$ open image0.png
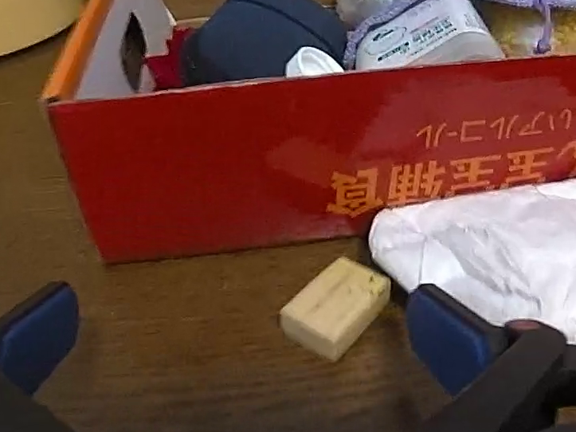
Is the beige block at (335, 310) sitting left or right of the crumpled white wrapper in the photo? left
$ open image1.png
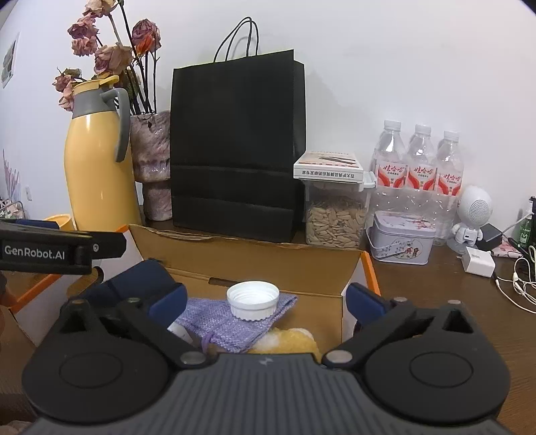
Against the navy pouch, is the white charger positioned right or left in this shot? right
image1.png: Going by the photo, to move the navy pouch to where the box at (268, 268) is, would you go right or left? right
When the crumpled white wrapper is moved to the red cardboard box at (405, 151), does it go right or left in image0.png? left
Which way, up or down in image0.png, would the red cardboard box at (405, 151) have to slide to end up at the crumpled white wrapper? down
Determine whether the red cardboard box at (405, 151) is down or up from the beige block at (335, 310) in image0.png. up
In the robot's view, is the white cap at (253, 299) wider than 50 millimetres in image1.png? no
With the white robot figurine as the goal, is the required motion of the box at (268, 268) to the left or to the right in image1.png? right
